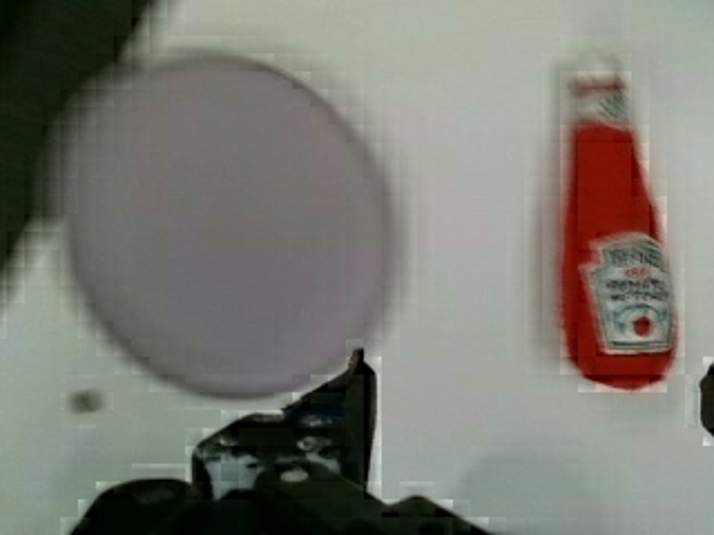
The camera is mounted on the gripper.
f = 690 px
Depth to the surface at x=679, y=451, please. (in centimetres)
45.0

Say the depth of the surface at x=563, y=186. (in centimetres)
44.1

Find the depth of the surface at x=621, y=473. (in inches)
17.6

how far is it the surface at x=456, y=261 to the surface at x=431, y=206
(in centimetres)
3.9

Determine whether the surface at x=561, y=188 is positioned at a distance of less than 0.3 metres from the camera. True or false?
false

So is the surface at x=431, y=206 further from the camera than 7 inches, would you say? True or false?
true

